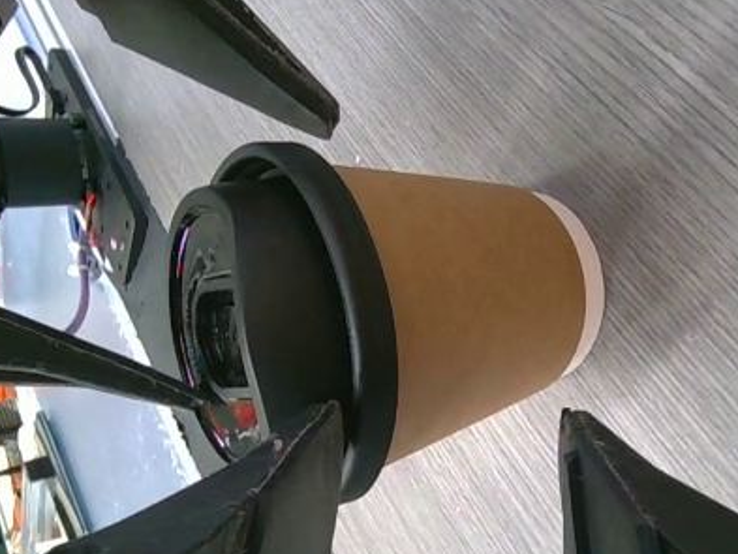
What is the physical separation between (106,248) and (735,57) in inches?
19.38

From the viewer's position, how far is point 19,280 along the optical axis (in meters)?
0.865

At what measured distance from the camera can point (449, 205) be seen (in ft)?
0.590

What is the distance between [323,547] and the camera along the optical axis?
130mm

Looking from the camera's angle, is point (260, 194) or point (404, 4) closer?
point (260, 194)

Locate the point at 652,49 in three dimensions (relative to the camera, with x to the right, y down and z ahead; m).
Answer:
(0.074, -0.059, 0.189)

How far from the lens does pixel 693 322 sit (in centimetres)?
18.6

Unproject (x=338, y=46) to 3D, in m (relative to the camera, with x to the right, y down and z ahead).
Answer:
(-0.011, -0.092, 0.306)

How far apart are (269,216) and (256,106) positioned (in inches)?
2.55

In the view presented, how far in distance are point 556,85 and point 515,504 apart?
0.461ft

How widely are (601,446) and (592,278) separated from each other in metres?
0.100

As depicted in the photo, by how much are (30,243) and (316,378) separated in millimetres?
728

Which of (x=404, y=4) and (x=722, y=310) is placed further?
(x=404, y=4)

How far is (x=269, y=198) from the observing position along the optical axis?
16.1cm

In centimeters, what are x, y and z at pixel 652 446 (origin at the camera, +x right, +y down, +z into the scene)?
(8.1, 4.8, 20.0)

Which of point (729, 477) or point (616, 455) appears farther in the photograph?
point (729, 477)

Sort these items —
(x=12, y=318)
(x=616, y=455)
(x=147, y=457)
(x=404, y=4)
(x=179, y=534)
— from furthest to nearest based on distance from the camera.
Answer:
(x=147, y=457) → (x=404, y=4) → (x=12, y=318) → (x=616, y=455) → (x=179, y=534)

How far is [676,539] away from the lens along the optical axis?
74 millimetres

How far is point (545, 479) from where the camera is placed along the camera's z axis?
236 millimetres

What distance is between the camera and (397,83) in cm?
27.8

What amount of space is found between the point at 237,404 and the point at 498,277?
0.224 ft

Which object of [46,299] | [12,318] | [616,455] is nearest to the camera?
[616,455]

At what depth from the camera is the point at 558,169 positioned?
0.718 ft
